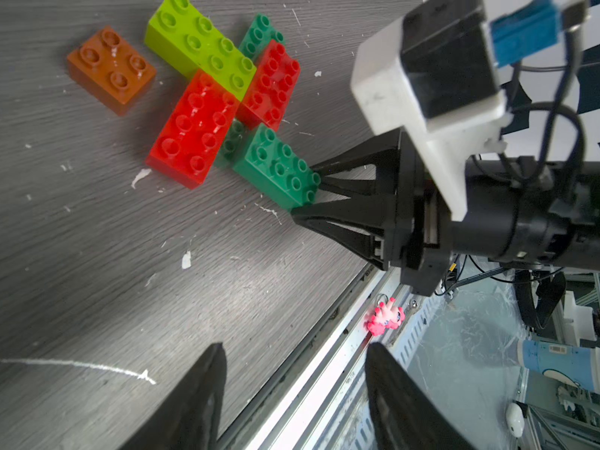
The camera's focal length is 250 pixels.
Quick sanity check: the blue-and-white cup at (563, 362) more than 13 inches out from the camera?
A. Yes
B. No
A
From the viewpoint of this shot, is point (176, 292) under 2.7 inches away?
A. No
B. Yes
A
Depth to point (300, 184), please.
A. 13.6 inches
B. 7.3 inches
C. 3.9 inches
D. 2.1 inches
B
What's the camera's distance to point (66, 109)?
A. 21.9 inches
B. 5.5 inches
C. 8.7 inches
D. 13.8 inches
B
